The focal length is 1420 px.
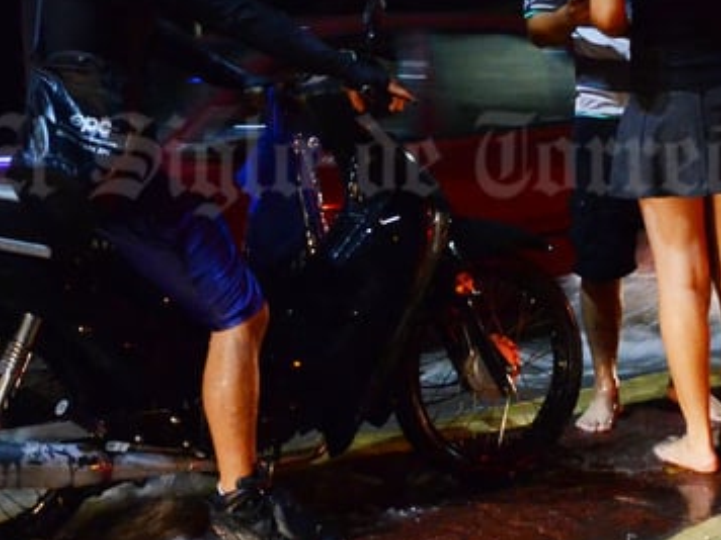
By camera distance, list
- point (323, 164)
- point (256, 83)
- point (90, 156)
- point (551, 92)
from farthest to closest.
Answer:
point (551, 92) > point (323, 164) > point (256, 83) > point (90, 156)

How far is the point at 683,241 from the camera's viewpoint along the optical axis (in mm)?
3967

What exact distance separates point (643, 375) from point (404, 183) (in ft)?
6.98

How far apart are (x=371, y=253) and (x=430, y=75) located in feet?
7.11

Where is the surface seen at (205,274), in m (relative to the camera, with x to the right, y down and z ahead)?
(-0.37, 0.01, 3.40)

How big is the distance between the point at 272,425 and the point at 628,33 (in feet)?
4.75

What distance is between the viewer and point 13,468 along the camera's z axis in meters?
3.44

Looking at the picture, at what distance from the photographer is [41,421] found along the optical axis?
143 inches

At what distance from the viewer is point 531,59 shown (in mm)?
6215

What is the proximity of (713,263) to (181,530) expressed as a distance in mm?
1902

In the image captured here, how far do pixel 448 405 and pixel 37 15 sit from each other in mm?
1695

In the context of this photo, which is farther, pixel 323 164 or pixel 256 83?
pixel 323 164

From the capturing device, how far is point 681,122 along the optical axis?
151 inches

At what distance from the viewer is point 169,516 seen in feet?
13.1

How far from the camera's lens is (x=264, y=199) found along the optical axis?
388 cm

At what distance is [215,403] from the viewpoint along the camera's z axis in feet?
11.5

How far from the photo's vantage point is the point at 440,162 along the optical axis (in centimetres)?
587

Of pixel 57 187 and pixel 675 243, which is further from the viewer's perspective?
pixel 675 243

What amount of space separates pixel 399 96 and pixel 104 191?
769 mm

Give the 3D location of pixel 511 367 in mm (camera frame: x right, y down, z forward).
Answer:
(441, 282, 4175)

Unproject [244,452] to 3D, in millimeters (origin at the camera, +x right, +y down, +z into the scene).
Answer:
(-287, 447, 3553)

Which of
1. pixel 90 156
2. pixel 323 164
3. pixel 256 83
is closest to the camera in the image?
pixel 90 156

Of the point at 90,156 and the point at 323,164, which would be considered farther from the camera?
the point at 323,164
